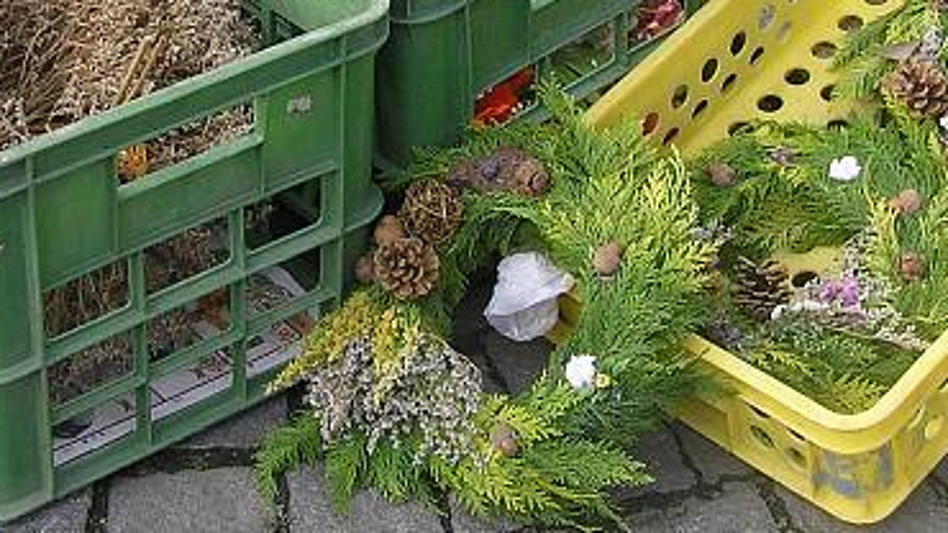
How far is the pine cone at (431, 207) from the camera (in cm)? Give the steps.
Edges: (397, 211), (464, 211)
True size ≈ 8.7 cm
Size in pixels = 464 − 397 = 67 px
Focal length ≈ 2180 px
Depth = focal length × true size ÷ size in pixels = 2180 × 8.7 ÷ 67 = 283.1 cm
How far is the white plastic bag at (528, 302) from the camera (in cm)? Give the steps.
Edges: (543, 253), (507, 339)
True size ≈ 12.3 cm
Size in pixels = √((543 − 507)² + (339 − 253)²) = 93 px
Depth = focal length × true size ÷ size in pixels = 2180 × 12.3 ÷ 93 = 288.3 cm
